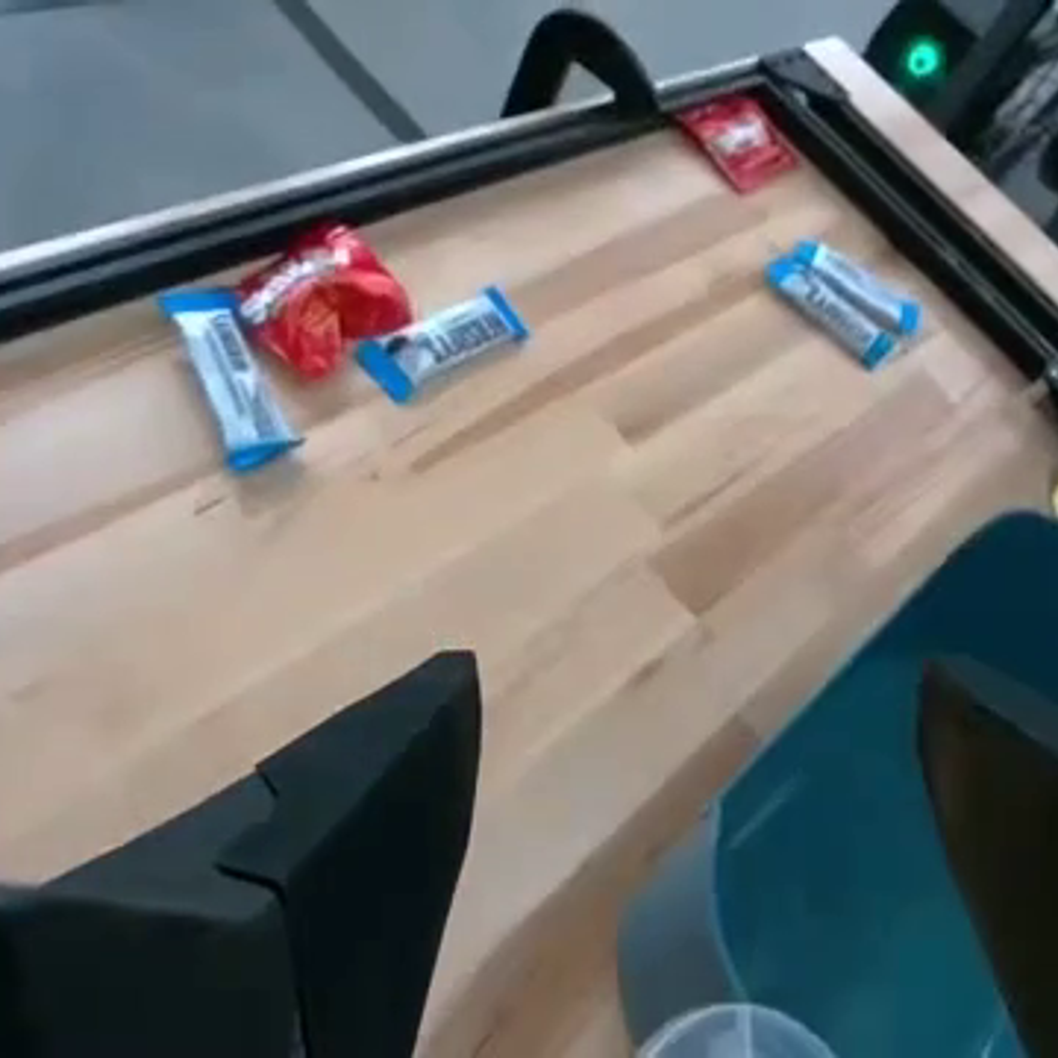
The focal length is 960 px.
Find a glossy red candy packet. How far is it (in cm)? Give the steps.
Pixel: (318, 298)
Edge pixels: (264, 348), (376, 262)
Size in pixels = √((376 - 264)² + (348 - 262)²) = 141 px
Real size ≈ 7.1 cm
Distance = focal length · real size / size in pixels = 960 · 7.1 / 141 = 48.3 cm
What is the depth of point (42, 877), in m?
0.314
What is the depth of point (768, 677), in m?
0.468
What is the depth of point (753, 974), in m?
0.386
